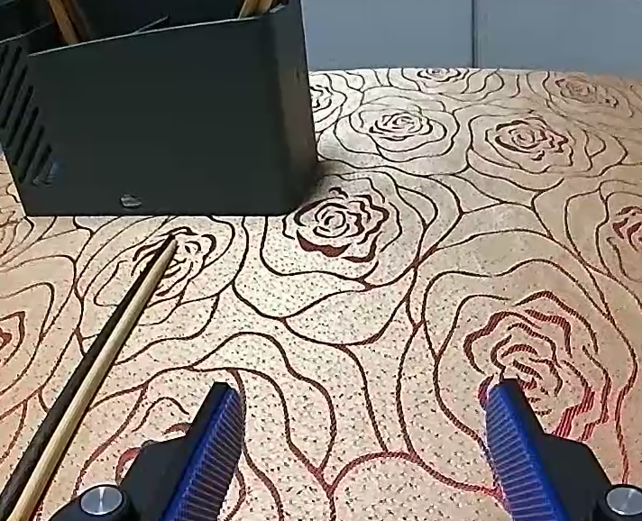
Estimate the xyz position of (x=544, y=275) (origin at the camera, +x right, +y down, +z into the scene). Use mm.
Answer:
(104, 7, 246)

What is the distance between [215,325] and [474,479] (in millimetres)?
131

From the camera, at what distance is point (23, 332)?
9.96 inches

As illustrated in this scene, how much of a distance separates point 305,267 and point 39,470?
0.511ft

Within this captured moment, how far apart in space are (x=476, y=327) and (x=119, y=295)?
17.4 centimetres

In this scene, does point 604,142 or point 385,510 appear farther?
point 604,142

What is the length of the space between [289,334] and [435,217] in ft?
0.38

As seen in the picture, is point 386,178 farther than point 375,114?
No

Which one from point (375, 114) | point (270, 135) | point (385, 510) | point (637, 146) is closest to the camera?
point (385, 510)

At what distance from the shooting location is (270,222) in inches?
12.33

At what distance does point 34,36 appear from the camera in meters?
0.29

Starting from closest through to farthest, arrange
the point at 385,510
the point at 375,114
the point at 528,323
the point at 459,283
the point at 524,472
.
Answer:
the point at 524,472 < the point at 385,510 < the point at 528,323 < the point at 459,283 < the point at 375,114

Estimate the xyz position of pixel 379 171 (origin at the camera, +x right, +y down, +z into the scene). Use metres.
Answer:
(0.037, -0.057, 0.355)

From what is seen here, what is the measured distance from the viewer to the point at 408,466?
17.1cm

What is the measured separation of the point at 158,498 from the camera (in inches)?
3.21

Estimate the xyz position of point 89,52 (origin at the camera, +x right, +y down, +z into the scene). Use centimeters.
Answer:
(-13.3, -11.7, 28.1)

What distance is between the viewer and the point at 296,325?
0.24 metres

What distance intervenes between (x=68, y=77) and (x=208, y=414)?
10.46 inches

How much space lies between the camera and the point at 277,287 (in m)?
0.26

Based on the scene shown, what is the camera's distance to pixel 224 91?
0.923ft

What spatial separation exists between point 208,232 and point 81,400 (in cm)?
13.3

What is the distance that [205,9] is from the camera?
0.976 ft

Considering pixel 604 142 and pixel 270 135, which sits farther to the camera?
pixel 604 142
